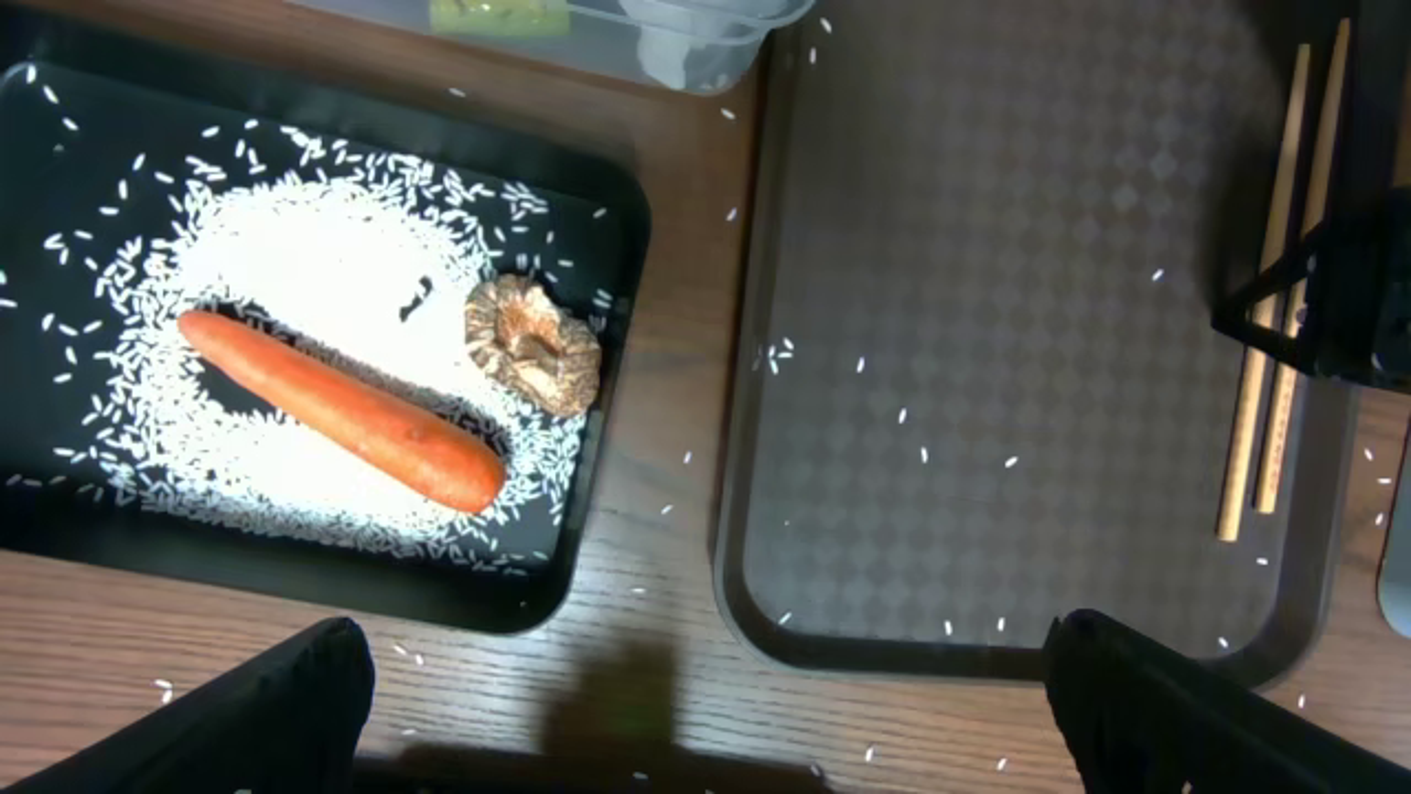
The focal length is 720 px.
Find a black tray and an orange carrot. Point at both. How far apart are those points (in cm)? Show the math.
Black tray: at (144, 91), depth: about 28.1 cm
Orange carrot: at (389, 431), depth: about 27.5 cm
Difference in the image plane: about 16.8 cm
Depth difference = 28.1 - 27.5 = 0.6 cm
Total distance = sqrt(difference in the image plane^2 + depth difference^2) = sqrt(16.8^2 + 0.6^2) = 16.8 cm
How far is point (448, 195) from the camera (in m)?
0.296
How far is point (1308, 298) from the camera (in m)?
0.280
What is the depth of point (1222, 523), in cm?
34.5
